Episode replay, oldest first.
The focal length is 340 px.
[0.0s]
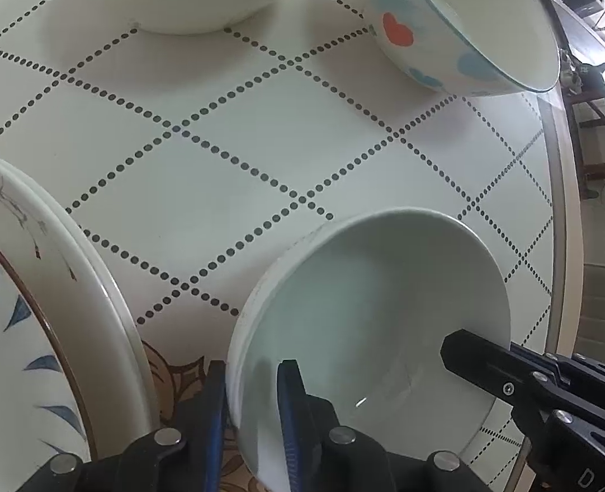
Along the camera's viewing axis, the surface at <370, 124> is 16.0 cm out.
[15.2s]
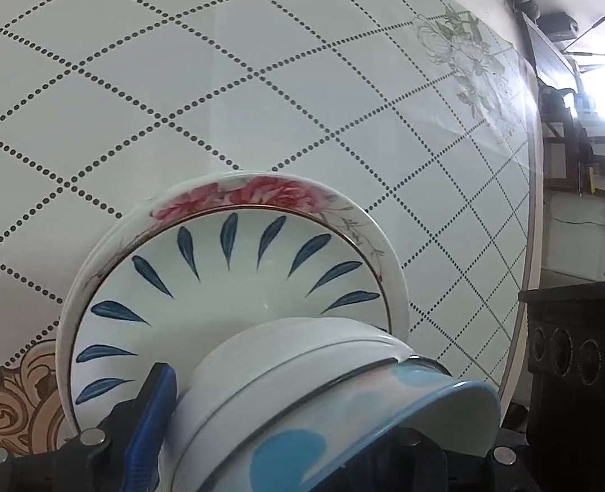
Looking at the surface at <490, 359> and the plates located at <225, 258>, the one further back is the surface at <490, 359>.
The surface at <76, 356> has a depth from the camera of 11.6 cm.
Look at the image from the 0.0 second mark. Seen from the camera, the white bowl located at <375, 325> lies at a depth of 15.1 cm.
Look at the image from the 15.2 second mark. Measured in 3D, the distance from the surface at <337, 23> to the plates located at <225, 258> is 18.7 cm.
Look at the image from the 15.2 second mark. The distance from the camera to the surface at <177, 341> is 16.2 cm.
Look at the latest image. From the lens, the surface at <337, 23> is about 21.2 cm away.
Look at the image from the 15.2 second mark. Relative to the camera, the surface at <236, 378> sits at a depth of 9.7 cm.
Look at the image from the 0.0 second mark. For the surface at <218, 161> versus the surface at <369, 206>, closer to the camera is the surface at <218, 161>.
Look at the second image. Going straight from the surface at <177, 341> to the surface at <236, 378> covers 7.8 cm.
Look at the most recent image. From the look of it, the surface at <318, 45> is 20.6 cm from the camera.
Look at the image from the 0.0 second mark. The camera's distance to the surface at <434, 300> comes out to 14.3 cm.
